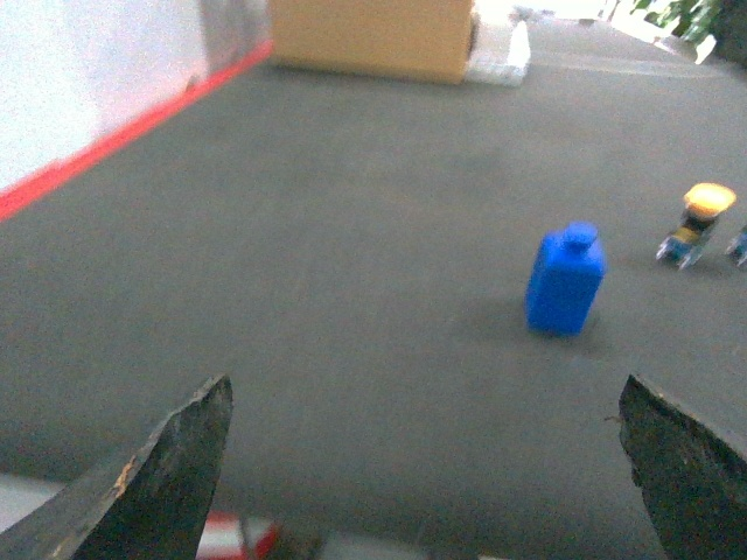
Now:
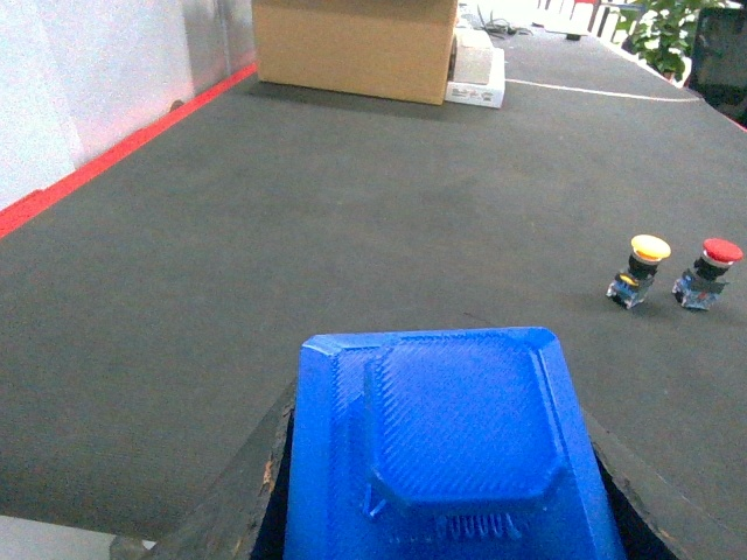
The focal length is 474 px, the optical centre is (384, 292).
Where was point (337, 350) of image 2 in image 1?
moved
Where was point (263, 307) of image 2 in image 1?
[293, 270]
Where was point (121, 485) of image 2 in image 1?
hidden
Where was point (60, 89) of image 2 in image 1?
[75, 60]
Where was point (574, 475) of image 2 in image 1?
on the gripper
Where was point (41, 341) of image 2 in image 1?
[62, 304]
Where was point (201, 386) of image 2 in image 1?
[232, 348]
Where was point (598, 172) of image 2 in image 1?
[630, 141]
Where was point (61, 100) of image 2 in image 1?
[76, 72]
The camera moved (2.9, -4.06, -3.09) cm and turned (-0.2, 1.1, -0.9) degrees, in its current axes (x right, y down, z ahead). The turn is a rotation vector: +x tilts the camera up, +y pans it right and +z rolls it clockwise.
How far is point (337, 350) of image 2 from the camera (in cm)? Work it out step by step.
Match in image 1: it moved, so can't triangulate
Depth ≈ 7.6 cm
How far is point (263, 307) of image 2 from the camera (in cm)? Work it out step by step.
Match in image 1: (293, 270)
Lens distortion: small
Without the rotation = (293, 270) rotated by (0.2, -1.1, 0.9) degrees = (284, 267)
Shift in y = 267 - 307 = -40 px
Pixels from centre = 267 - 292 = -25 px
Depth = (focal length · move down - pixels from centre · move ahead) / shift = (474 · (-4.06) - (-25) · (-3.09)) / (-40) = (-1924.44 - 77.25) / (-40) = -2001.69 / (-40) = 50.0 cm
